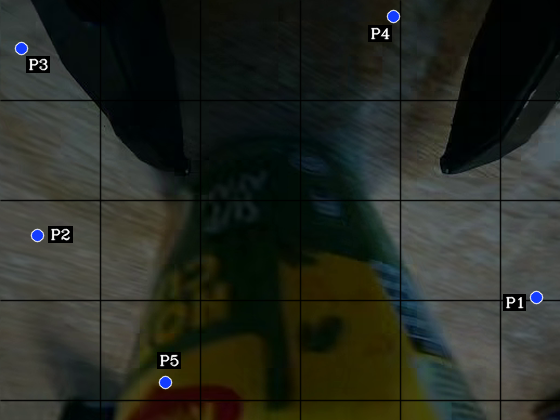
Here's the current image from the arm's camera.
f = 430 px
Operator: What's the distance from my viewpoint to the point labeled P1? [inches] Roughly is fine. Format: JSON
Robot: {"answer_in": 9}
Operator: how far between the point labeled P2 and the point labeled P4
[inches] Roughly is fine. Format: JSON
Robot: {"answer_in": 5}
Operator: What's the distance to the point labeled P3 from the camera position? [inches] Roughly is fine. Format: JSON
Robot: {"answer_in": 4}
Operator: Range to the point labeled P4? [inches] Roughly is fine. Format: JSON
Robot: {"answer_in": 4}
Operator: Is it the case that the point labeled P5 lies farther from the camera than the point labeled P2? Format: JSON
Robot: {"answer": false}
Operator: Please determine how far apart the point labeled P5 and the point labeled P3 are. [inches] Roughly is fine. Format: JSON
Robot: {"answer_in": 4}
